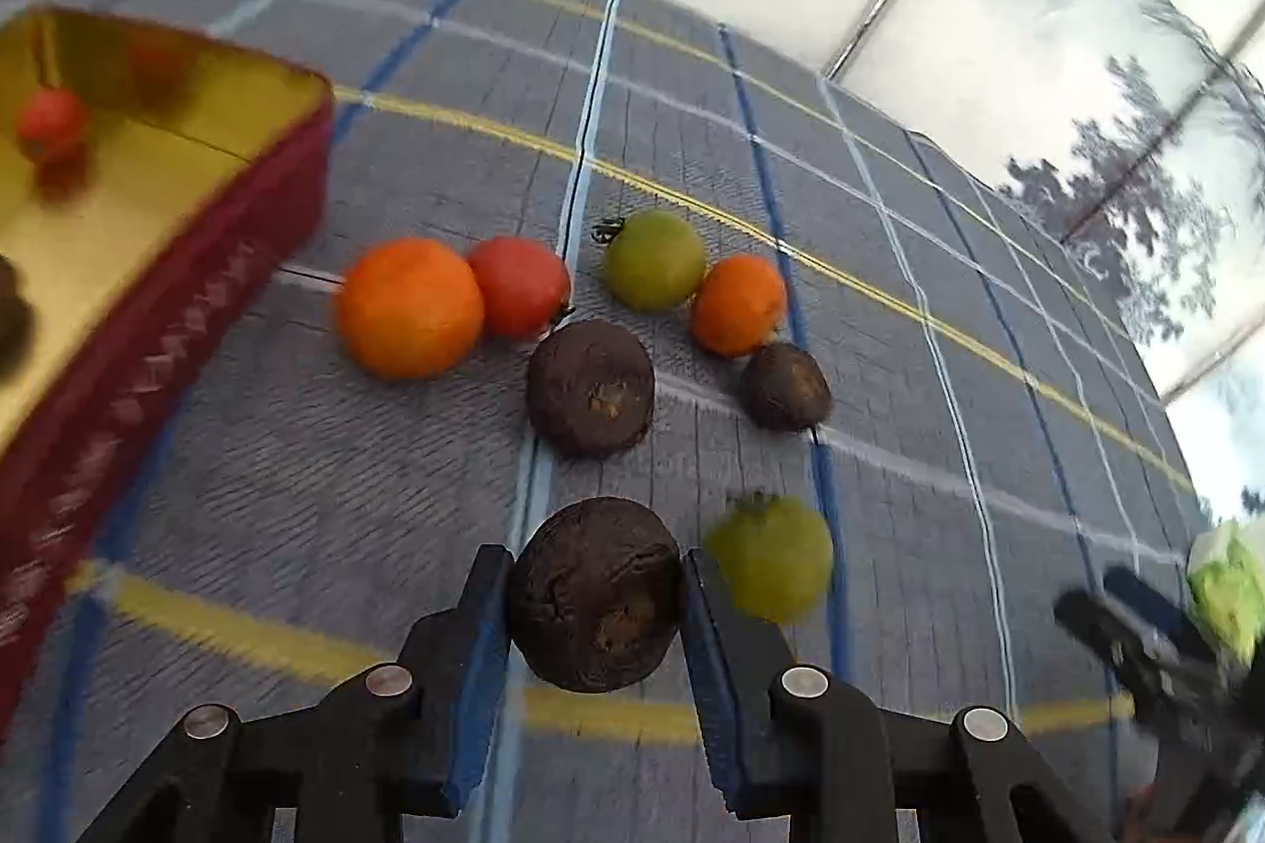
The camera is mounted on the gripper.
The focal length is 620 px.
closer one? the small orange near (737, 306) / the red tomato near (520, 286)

The red tomato

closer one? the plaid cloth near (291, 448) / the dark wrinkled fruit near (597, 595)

The dark wrinkled fruit

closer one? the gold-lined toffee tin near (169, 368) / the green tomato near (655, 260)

The gold-lined toffee tin

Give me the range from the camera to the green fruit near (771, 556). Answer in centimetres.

14.9 centimetres

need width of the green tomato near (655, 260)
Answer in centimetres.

3.7 centimetres

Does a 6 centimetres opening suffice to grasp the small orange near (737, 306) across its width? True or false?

True

